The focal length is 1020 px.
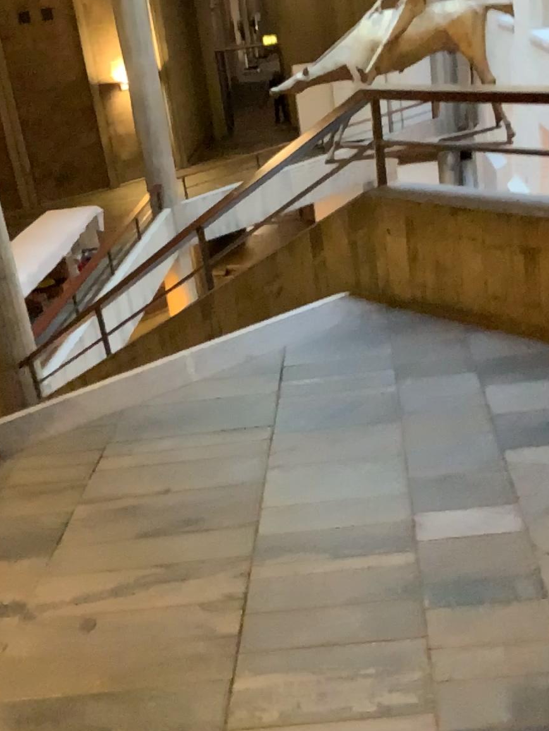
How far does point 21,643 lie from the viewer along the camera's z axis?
2.60m

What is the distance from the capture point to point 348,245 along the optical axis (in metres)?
4.81

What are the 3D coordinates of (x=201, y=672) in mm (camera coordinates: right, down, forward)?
(-168, 714, 2381)

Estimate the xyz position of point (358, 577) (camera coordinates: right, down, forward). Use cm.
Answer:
(22, 55, 265)

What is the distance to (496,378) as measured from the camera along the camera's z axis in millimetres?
3669

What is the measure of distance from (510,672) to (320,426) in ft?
4.69

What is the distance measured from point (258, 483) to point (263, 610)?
0.68 m

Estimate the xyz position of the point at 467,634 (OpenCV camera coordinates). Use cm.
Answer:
(45, 63, 236)

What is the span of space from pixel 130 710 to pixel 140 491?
104 cm

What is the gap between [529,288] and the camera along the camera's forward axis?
399 centimetres

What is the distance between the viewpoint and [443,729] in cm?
208

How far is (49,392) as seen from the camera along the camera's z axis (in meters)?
4.15

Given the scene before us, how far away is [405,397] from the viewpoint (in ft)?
11.9

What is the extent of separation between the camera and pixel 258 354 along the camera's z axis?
4241 millimetres

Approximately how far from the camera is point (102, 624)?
262 centimetres
